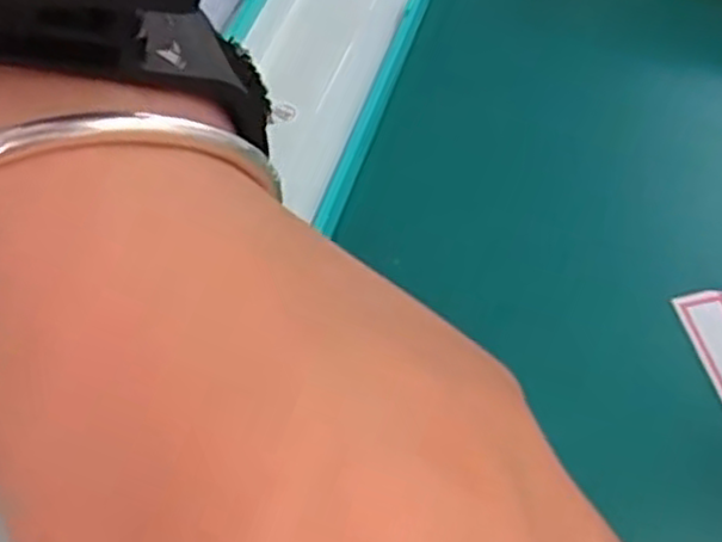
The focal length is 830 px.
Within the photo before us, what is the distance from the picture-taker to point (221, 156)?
14.9 cm

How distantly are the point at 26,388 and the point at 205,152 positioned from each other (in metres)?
0.05

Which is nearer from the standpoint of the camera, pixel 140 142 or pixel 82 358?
pixel 82 358

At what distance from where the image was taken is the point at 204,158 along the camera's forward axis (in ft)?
0.48

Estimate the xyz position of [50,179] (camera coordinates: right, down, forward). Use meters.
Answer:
(-0.049, -0.015, 0.135)

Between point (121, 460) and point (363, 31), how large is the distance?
0.26 meters

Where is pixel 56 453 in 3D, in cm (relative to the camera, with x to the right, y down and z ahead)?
(-4.3, 2.6, 11.9)

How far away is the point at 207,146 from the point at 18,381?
5.0 cm

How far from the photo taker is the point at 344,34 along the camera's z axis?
0.34 metres

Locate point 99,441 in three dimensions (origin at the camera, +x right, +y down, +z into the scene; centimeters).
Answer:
(-3.5, 2.3, 11.4)

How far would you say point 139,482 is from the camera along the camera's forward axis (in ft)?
0.36

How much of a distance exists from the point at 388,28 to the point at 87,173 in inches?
8.73

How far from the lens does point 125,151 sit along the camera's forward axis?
13.8cm

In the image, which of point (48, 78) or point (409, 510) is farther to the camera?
point (48, 78)

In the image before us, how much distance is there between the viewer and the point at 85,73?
0.14m

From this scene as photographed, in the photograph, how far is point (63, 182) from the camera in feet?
0.44

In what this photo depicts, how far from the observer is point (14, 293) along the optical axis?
0.13 m

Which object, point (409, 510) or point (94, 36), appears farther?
point (94, 36)

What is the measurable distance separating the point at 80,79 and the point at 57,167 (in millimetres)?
19

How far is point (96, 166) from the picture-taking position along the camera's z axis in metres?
0.14
